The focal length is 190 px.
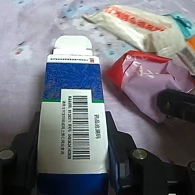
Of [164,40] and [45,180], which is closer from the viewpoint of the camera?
[45,180]

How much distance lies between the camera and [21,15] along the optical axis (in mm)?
185

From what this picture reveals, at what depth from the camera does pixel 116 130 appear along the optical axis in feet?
0.334

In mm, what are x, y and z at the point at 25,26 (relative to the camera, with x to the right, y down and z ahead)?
(-72, -71, 177)

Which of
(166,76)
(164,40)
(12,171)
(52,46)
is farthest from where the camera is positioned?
(164,40)

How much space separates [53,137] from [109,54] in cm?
12.8

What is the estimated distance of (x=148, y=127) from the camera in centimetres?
16.1

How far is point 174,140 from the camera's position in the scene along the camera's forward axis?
16.3 cm

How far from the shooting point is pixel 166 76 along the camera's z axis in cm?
13.9

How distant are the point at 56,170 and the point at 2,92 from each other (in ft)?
0.259

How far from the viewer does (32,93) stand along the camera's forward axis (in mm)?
140

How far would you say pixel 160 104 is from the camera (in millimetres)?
138

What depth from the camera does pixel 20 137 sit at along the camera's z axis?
91 mm

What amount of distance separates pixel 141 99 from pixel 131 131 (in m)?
0.027

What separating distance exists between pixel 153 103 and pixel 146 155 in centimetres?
6.8

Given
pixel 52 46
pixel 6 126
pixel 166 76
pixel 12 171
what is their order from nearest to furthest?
1. pixel 12 171
2. pixel 6 126
3. pixel 166 76
4. pixel 52 46

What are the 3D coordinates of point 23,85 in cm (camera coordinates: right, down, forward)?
(-5.6, -0.8, 14.1)

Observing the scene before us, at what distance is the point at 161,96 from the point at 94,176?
3.06 inches

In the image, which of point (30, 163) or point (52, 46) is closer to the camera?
point (30, 163)

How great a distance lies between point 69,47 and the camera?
0.134 m

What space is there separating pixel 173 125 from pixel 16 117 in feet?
0.442

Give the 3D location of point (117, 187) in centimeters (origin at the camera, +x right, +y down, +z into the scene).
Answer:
(0.9, 3.7, 7.4)
